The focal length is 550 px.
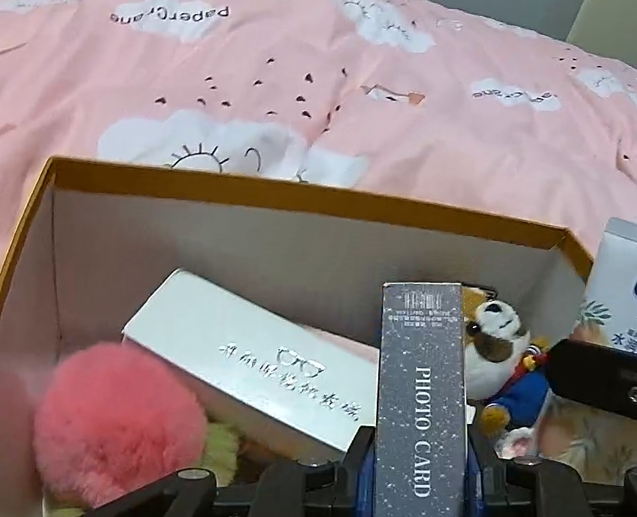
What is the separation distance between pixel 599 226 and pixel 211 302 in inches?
13.54

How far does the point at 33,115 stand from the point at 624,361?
0.512 m

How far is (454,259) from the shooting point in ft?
1.031

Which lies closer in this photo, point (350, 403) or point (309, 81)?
point (350, 403)

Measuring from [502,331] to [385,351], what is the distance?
15.9 centimetres

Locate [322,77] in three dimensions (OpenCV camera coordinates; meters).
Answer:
(-0.001, -0.217, 0.632)

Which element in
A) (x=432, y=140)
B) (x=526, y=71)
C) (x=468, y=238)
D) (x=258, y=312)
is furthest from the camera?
(x=526, y=71)

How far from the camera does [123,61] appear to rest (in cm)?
59.8

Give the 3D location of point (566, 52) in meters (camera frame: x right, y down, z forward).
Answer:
(0.580, -0.522, 1.175)

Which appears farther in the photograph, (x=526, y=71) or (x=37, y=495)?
(x=526, y=71)

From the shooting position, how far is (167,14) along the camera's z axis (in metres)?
0.694

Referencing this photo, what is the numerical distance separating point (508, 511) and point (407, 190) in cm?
37.7

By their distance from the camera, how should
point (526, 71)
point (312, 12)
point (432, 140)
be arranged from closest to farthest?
point (432, 140)
point (312, 12)
point (526, 71)

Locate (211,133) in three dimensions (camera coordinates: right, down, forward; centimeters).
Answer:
(-9.4, -10.7, 45.7)

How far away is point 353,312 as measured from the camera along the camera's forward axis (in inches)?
12.72

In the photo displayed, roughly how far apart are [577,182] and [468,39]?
2.273 ft

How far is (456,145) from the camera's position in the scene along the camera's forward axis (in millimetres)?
477

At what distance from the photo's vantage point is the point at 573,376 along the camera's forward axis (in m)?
0.172

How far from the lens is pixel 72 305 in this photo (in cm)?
28.2

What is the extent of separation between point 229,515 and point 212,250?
7.70 inches

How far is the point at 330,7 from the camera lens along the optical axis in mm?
817

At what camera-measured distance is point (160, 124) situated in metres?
0.447
